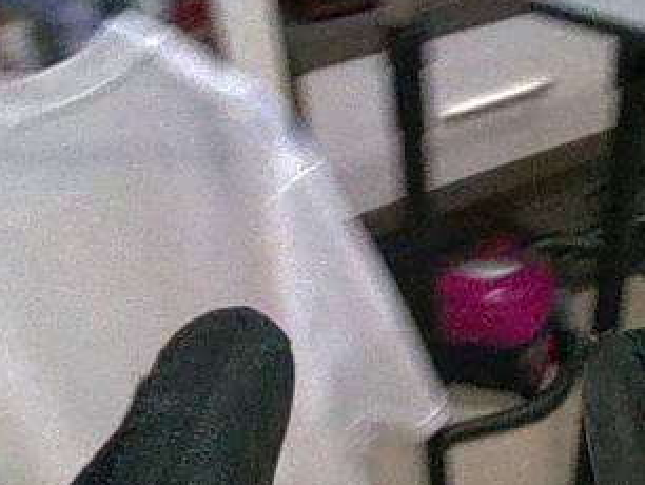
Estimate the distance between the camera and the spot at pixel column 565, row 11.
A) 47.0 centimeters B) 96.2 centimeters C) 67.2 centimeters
C) 67.2 centimeters
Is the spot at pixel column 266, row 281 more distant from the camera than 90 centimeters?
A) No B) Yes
A) No
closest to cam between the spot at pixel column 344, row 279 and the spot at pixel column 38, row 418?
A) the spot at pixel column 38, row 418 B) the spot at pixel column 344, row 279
B) the spot at pixel column 344, row 279
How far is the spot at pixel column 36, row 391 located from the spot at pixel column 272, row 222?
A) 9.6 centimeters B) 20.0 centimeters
B) 20.0 centimeters
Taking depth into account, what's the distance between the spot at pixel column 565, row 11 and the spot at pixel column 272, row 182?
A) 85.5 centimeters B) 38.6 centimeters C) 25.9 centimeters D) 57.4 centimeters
B) 38.6 centimeters
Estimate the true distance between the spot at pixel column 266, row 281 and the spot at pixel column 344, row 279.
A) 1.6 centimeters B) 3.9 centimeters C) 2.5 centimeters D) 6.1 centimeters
B) 3.9 centimeters
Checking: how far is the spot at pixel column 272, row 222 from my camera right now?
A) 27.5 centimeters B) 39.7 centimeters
B) 39.7 centimeters
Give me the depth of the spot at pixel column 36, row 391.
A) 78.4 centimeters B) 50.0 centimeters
B) 50.0 centimeters
